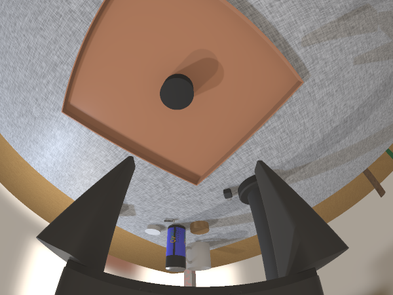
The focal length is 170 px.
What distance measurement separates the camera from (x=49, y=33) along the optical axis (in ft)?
0.448

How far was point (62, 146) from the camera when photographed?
0.261 meters

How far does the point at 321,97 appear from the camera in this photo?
0.222 meters

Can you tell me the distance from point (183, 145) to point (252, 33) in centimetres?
19.6

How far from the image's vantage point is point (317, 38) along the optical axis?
163mm

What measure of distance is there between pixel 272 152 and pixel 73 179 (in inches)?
17.72

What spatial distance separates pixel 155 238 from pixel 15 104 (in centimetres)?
56.8

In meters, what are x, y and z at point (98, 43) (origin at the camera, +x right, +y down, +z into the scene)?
(-0.129, -0.138, 0.162)

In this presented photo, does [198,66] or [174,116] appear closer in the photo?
[198,66]

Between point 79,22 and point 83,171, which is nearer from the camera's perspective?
point 79,22

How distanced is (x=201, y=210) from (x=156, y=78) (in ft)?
1.056

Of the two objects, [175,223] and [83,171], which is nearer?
[83,171]

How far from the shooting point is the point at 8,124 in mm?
213

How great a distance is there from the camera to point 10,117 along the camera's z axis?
0.205 m

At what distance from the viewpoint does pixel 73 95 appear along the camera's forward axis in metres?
0.202

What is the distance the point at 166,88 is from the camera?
186mm

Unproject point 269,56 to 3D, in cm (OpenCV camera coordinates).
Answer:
(9.9, -12.2, 18.5)
